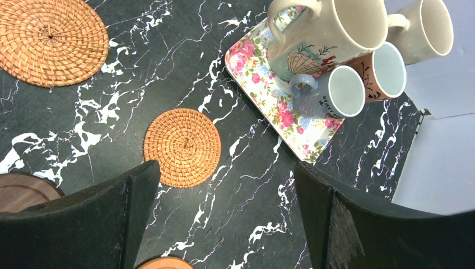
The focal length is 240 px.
Quick question, how long is the blue-handled cup at (329,98)?
Answer: Around 98mm, longest side.
Do you know how wide the blue-handled cup at (329,98) is?
Answer: About 59mm, judging by the image.
What's the distance to the big beige cup at (421,27) from the camera position?
Answer: Depth: 326mm.
Measure the straight-line distance from the pink floral tray at (306,133) to the big beige cup at (421,27).
Answer: Roughly 210mm in a straight line.
